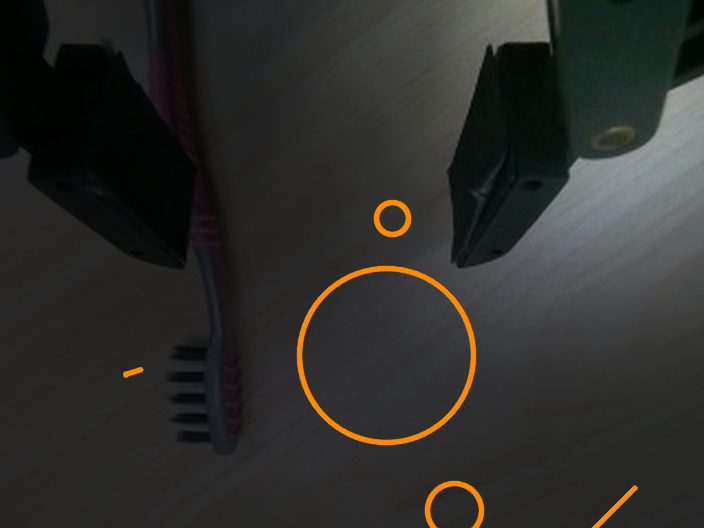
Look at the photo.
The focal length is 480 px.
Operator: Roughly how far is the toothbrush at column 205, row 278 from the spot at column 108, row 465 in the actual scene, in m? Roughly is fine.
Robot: 0.07
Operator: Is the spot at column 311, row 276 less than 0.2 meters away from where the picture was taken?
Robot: yes
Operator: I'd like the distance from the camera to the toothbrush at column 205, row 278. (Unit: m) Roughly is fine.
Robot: 0.14
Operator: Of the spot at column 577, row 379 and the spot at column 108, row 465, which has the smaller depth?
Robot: spot at column 577, row 379
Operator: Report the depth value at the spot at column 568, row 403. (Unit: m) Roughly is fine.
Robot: 0.13
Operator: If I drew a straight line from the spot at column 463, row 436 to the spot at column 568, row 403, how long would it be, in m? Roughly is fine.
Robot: 0.03
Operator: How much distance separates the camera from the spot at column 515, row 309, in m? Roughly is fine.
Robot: 0.13
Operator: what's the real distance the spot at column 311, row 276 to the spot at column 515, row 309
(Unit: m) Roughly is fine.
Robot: 0.06
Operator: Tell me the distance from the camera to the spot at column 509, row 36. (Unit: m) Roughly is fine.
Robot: 0.12
